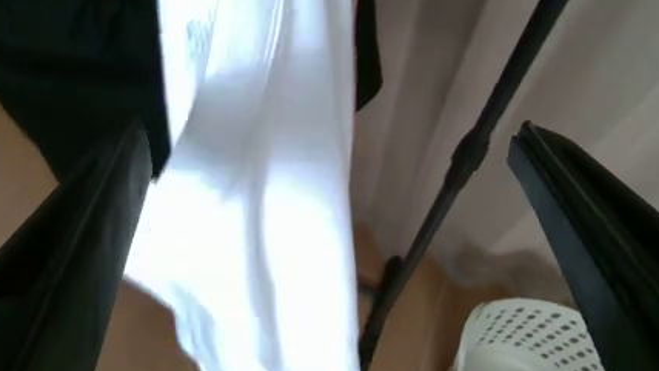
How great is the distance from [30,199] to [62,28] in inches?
44.87

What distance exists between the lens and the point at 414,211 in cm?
121.9

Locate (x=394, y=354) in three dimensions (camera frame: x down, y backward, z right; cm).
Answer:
(42.2, -129.2, 16.1)

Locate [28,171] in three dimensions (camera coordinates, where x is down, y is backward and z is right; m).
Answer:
(-0.041, -1.447, -0.901)

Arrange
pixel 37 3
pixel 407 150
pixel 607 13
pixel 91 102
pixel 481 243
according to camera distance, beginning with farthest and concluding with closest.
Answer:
pixel 481 243, pixel 407 150, pixel 607 13, pixel 91 102, pixel 37 3

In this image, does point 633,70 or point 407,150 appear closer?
point 633,70

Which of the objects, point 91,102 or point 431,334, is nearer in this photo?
point 91,102

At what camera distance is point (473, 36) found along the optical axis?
71.5cm

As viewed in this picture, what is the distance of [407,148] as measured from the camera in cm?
104.0

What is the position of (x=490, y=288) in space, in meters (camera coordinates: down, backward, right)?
(0.280, -1.422, 0.437)

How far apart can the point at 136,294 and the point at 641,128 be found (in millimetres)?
1150

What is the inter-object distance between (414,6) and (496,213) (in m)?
0.548

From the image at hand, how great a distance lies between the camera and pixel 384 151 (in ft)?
3.737

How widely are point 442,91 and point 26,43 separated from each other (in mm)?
611

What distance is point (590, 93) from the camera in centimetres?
76.5

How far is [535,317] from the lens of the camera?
109.7cm

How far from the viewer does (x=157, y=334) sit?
126.5 cm

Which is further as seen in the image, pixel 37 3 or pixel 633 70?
pixel 633 70

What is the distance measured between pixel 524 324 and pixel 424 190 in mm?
357

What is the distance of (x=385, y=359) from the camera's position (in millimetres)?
1283

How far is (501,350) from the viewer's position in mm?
1233

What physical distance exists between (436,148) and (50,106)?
0.666m

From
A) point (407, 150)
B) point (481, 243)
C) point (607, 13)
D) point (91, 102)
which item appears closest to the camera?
point (91, 102)
